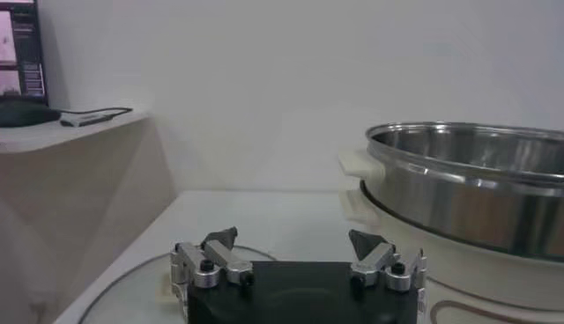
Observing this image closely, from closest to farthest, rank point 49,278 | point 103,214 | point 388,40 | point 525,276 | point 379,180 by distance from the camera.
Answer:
point 525,276
point 379,180
point 388,40
point 103,214
point 49,278

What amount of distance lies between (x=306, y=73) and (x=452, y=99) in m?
0.35

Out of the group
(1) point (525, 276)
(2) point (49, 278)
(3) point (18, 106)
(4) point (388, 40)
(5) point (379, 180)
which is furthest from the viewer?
(2) point (49, 278)

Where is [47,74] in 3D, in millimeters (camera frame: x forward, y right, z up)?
(712, -587, 220)

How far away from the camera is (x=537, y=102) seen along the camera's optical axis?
65.4 cm

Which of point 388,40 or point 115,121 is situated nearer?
point 115,121

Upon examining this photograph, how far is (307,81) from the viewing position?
683 mm

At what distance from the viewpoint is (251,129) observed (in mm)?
722

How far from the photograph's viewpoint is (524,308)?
0.25m

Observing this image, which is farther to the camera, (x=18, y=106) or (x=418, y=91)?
(x=418, y=91)

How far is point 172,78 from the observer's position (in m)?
0.70

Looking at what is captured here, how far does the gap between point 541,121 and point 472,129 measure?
0.37 m

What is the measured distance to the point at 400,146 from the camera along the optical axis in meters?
0.47

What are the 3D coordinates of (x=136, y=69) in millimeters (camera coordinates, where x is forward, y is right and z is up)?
(698, -357, 228)

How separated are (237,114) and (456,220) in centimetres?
54.9

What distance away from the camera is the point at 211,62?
683 millimetres

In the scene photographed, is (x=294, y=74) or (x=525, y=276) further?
(x=294, y=74)

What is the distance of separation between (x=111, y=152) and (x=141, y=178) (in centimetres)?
10.1

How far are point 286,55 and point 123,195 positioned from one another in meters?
0.58

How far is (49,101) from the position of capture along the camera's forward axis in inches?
28.67

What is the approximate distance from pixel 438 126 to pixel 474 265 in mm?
262

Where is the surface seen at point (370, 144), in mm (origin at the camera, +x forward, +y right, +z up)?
(369, 111, 23)

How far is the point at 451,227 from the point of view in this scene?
27.9 cm
